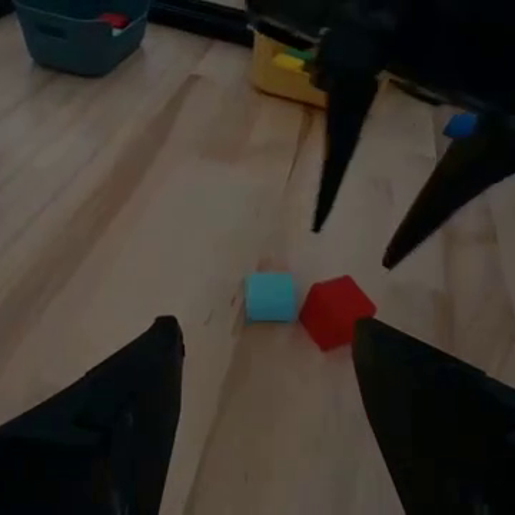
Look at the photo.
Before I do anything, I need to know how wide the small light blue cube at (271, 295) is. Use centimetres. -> 3 centimetres
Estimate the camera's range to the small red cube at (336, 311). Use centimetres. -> 26 centimetres
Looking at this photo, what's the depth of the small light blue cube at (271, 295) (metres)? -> 0.28 metres
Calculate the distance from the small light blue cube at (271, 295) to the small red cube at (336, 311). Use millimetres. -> 42 millimetres
